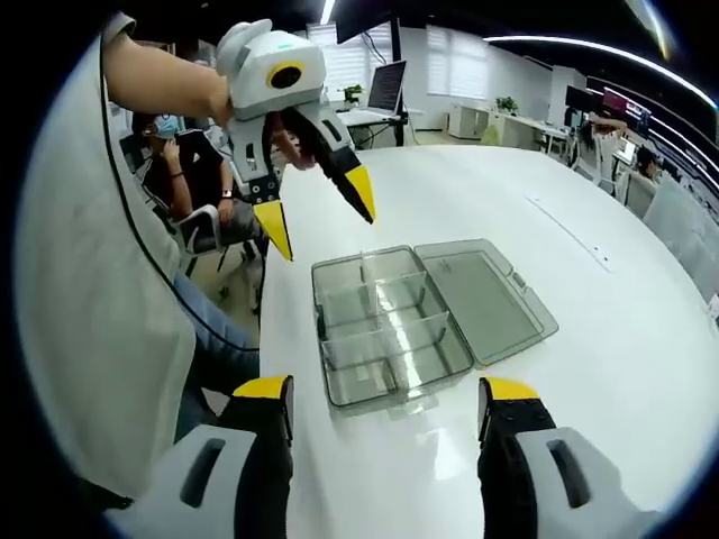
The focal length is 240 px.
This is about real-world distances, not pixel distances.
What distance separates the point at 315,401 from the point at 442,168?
0.626m

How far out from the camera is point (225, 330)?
0.357 m

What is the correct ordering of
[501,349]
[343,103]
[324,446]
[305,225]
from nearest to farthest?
[324,446], [501,349], [305,225], [343,103]

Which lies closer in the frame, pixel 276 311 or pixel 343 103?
pixel 276 311

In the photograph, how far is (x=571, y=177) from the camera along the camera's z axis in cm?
65.7

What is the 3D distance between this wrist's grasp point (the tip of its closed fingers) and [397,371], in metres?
0.096

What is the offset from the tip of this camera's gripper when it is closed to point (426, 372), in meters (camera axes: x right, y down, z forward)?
(0.035, 0.040, 0.084)

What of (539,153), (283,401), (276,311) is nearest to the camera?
(283,401)

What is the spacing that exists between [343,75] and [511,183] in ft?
13.159

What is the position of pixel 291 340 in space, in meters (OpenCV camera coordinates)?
(-0.096, 0.074, 0.244)

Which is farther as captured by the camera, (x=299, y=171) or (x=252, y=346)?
(x=299, y=171)

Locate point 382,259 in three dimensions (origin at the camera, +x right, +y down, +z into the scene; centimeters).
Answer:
(0.5, -1.6, 27.9)

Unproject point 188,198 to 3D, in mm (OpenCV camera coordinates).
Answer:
(-777, -309, 700)

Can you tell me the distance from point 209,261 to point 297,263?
1.750 meters

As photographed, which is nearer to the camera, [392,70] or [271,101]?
[271,101]

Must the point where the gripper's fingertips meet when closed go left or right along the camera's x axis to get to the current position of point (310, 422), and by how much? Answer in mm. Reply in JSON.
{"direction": "left", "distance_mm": 73}

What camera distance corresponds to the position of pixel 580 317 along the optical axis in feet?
0.765

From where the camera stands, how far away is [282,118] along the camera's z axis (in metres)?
0.171

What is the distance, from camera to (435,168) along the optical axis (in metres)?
0.603

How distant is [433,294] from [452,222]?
20.8cm

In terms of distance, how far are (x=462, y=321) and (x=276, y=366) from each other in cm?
20.3

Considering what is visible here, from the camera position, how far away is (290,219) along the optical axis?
0.431 meters

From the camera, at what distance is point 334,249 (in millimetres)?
355

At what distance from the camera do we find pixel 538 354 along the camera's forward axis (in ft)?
0.688

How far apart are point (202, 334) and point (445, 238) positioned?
424mm

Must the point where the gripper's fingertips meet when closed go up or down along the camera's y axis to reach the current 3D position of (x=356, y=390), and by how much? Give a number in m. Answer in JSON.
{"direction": "down", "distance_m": 0.053}

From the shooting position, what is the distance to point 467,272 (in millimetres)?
283
